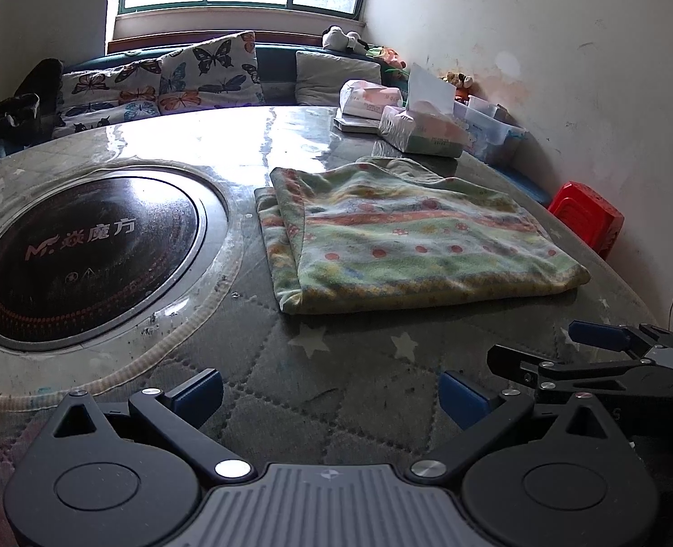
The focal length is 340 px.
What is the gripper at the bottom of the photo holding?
Nothing; it's empty.

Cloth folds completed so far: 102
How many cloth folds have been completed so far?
102 folds

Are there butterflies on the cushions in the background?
Yes, some of the cushions have butterflies on them.

which one is more distant the surface at (x=229, y=335) or the surface at (x=460, y=100)
That would be the surface at (x=460, y=100).

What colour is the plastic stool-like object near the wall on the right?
It is red.

